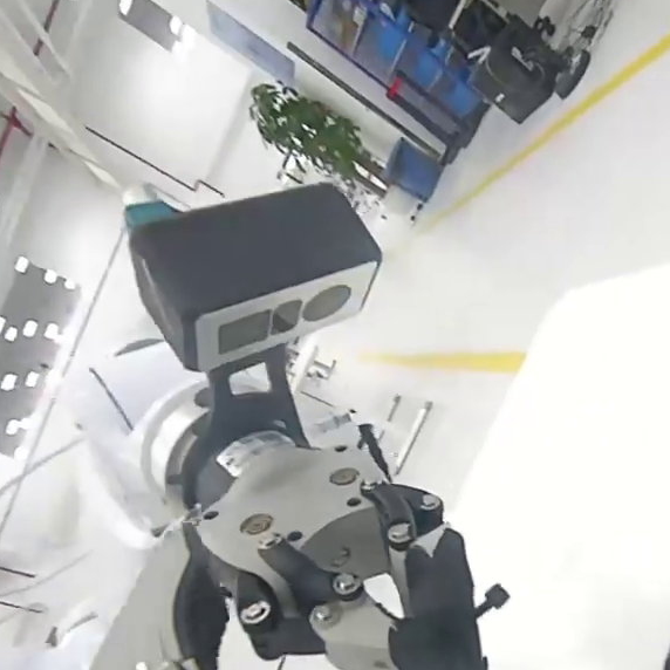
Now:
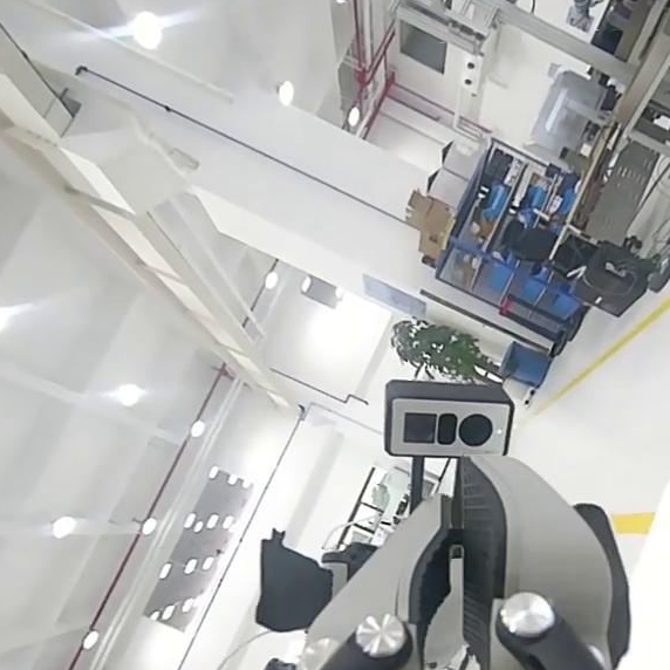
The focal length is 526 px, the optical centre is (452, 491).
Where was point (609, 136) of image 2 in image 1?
out of view
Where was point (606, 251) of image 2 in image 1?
[514, 30]
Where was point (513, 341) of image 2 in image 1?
[401, 137]
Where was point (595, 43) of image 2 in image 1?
out of view
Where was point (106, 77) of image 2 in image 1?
out of view
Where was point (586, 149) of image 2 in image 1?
out of view
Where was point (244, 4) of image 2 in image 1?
out of view
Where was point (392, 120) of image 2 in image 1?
out of view
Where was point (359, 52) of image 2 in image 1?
out of view
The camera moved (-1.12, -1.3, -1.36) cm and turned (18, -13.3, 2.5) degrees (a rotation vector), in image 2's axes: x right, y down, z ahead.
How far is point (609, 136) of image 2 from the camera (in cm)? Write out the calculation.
Match in image 1: out of view, so can't triangulate
Estimated depth ≈ 388.3 cm
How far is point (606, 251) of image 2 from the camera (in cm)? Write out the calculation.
Match in image 1: (514, 30)
Lens distortion: small
Without the rotation = (514, 30) rotated by (-18, 13.3, -2.5) degrees = (605, 248)
Parallax in y = 248 - 251 = -3 px, too small to triangulate
Estimated depth ≈ 380.3 cm
